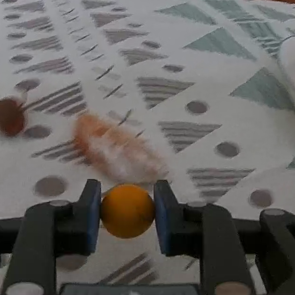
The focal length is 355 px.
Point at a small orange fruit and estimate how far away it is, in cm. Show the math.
Location: (127, 211)
Edge pixels: (127, 184), (127, 239)
Size in pixels = 239 - 184 = 55 px
True size ≈ 2.1 cm
Depth = focal length × true size / size in pixels = 355 × 2.1 / 55 = 13.6 cm
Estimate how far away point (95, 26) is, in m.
0.369
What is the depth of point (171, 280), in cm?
16.4
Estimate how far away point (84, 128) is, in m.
0.223
